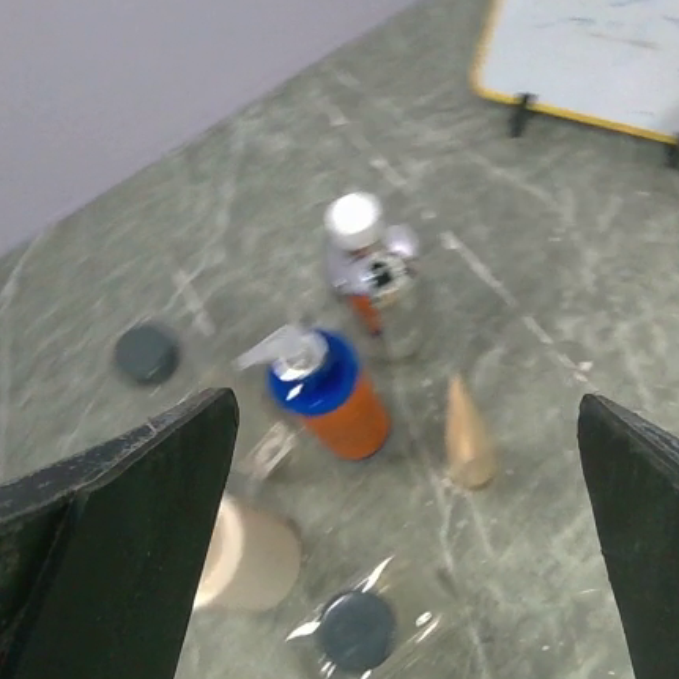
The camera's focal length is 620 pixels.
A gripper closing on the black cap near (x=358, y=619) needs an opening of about 34mm.
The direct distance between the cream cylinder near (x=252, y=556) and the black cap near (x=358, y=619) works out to 120mm.
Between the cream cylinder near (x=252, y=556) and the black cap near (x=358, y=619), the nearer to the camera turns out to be the black cap.
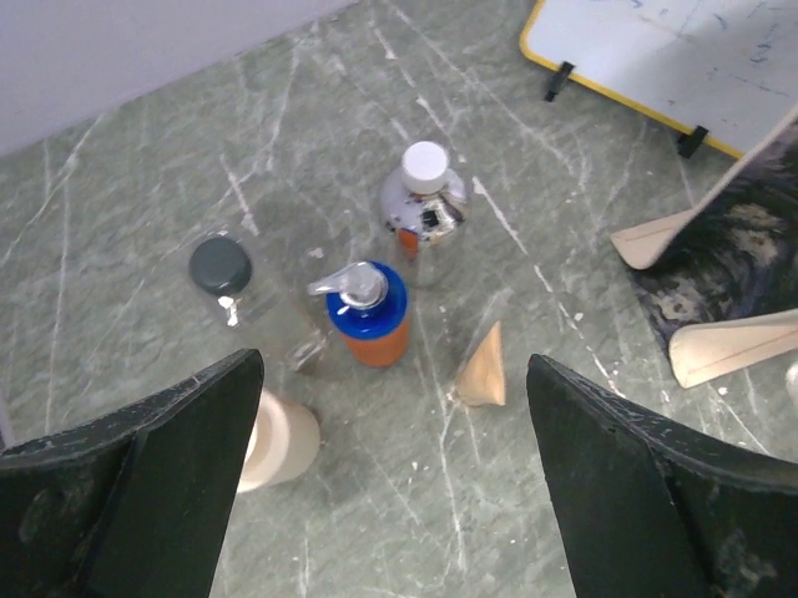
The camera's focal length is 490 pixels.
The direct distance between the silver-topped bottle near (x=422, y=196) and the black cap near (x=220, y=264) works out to 145mm.
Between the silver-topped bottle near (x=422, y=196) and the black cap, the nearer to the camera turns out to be the black cap.
